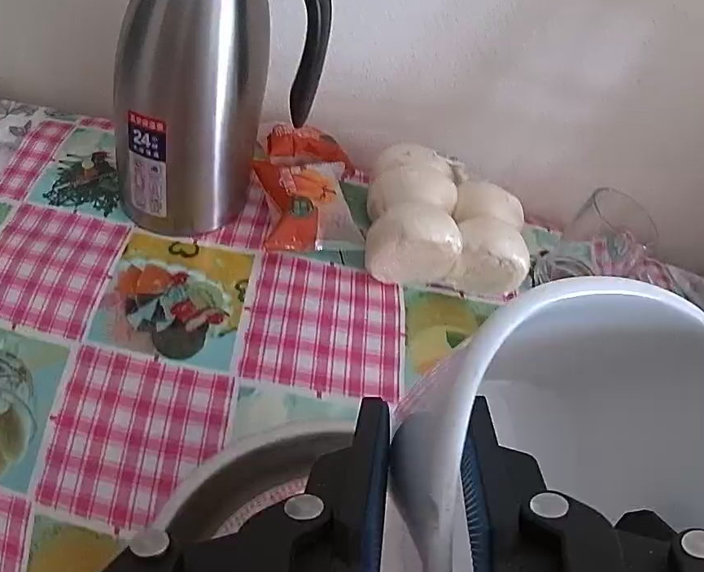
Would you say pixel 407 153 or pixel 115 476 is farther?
pixel 407 153

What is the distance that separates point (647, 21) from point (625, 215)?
0.210 metres

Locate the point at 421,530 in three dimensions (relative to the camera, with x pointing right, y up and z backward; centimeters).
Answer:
(1.1, -4.4, -8.2)

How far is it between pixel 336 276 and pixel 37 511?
0.306 m

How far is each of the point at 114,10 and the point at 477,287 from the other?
470 mm

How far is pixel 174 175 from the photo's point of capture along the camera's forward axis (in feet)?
1.217

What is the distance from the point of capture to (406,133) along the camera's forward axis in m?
0.534

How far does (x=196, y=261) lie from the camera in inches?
16.18

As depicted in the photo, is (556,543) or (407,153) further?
(407,153)

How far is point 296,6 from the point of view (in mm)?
429

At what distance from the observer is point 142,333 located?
353 mm

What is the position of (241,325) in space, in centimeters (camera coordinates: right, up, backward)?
(-8.6, -3.1, -38.1)

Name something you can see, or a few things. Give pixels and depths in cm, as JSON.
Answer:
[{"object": "steel jug", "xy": [188, 91], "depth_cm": 32.3}, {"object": "grey metal dish", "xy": [250, 457], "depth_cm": 25.9}, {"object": "orange packet", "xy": [297, 189], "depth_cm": 42.5}, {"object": "large white bowl", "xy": [615, 416], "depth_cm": 14.4}]

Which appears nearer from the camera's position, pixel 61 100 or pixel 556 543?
pixel 556 543

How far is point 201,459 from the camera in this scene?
1.014 ft

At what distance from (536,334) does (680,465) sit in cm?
6.8

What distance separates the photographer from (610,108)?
480mm

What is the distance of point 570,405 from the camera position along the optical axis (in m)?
0.155
